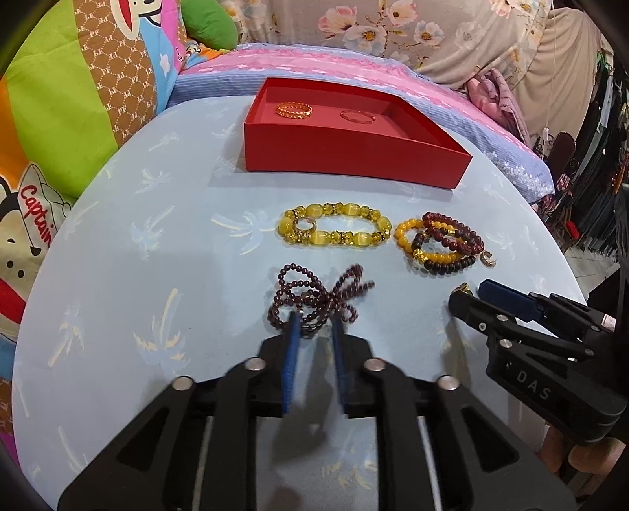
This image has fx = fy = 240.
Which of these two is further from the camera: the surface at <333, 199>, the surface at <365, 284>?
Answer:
The more distant is the surface at <333, 199>.
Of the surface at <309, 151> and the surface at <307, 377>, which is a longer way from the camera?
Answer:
Probably the surface at <309, 151>.
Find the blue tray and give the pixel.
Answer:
I don't see the blue tray anywhere in the frame.
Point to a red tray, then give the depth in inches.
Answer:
<354, 157>, 8in
